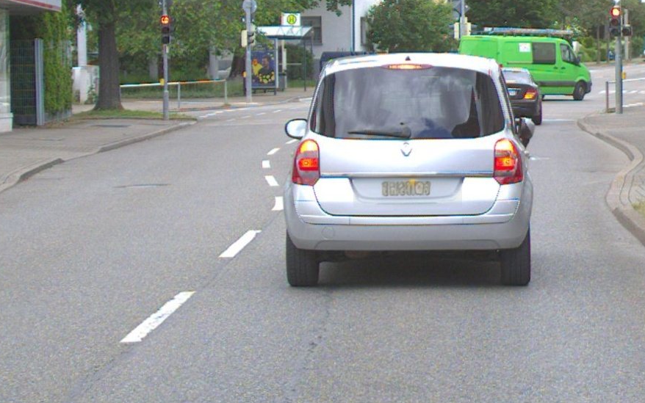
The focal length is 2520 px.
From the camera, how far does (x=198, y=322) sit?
48.6 feet

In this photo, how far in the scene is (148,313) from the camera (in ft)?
50.5

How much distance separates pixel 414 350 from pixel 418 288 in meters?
3.68

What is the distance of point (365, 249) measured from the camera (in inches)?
635

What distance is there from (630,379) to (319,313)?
363 cm

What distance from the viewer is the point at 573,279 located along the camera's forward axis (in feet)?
59.1

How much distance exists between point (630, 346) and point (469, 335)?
1.03 metres

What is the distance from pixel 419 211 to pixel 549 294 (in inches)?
48.2

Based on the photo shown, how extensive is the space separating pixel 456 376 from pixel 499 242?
388 cm

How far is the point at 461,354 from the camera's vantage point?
43.2ft

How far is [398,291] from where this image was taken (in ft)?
55.2

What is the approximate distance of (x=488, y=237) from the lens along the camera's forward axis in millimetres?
16013

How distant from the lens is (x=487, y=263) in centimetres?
1682

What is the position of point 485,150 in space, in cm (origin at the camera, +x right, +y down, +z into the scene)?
(105, -33, 1621)

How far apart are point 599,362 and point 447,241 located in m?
3.13

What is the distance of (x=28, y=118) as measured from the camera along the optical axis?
56.4 metres

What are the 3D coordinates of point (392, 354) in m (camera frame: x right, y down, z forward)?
(0.37, 0.79, 13.11)

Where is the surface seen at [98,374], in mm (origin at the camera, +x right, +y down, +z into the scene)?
(-1093, 834, 12403)
